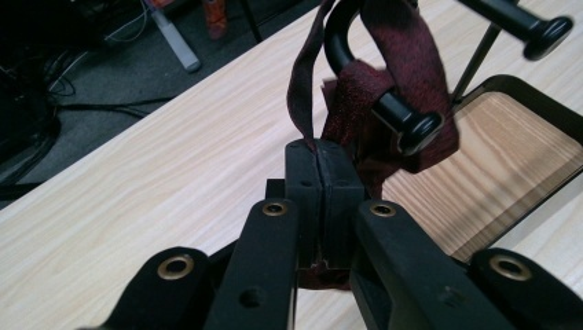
Prompt: Depth estimate for the spot at (268, 30), please. (Unit: centimetres)
Response: 130 cm

Prompt: Who's closer to the camera, the spot at (483, 74) or the spot at (256, 250)?
Response: the spot at (256, 250)

Prompt: Tell me the distance from the viewpoint to the spot at (178, 76). (Unit: centimetres)
Response: 131 cm

Prompt: I'd like the distance from the camera to the spot at (172, 206). (Unit: centimetres)
Response: 30 cm

